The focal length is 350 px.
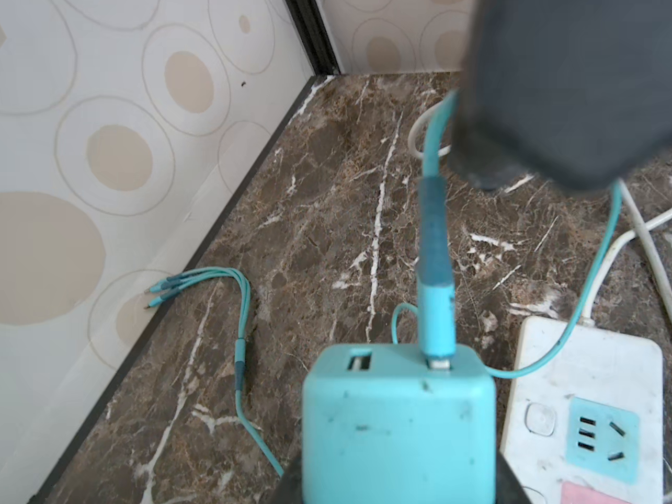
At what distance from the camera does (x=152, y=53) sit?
397 mm

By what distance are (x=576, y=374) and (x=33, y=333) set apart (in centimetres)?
43.0

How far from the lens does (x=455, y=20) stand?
45.6cm

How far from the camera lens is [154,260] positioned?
0.42m

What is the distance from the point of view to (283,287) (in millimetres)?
347

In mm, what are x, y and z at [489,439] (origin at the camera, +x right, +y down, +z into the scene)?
(31, 35, 65)

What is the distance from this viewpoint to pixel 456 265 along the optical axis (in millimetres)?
287

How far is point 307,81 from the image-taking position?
57.7 centimetres

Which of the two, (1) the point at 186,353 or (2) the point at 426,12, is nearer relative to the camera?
(1) the point at 186,353

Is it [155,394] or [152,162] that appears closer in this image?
[155,394]

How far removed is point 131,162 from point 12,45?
0.11 metres

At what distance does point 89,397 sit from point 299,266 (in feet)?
0.78

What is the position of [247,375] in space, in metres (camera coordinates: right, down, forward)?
(-0.072, 0.098, 0.312)

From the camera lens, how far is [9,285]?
1.094 feet

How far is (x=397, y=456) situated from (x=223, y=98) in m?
0.48

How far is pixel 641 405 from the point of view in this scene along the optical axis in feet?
0.53

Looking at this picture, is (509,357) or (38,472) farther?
(38,472)

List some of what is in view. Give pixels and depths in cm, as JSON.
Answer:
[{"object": "teal USB plug", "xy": [435, 307], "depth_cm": 6.9}, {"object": "teal USB charger", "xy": [396, 444], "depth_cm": 6.7}]
